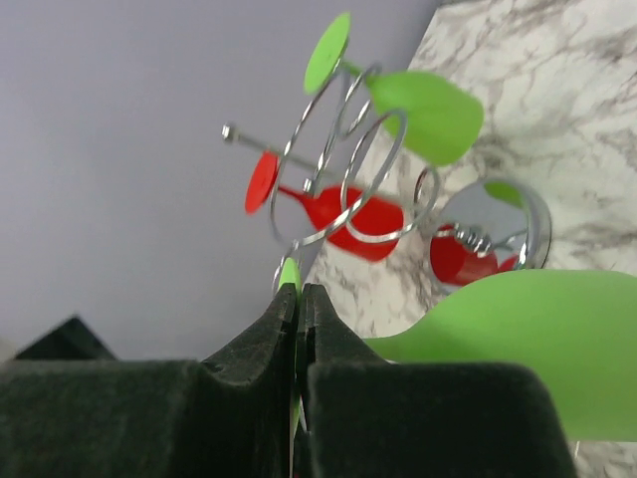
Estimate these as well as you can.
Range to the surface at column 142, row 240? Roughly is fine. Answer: about 705 mm
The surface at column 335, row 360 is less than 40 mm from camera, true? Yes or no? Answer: no
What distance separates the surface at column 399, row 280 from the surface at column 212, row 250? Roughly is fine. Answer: about 381 mm
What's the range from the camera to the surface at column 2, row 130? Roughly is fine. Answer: about 572 mm
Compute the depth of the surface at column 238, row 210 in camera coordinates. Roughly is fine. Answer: about 738 mm
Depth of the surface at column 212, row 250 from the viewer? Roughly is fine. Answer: about 753 mm
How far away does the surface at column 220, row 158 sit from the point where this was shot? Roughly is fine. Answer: about 692 mm
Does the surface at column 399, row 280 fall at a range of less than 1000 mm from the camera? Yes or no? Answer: yes
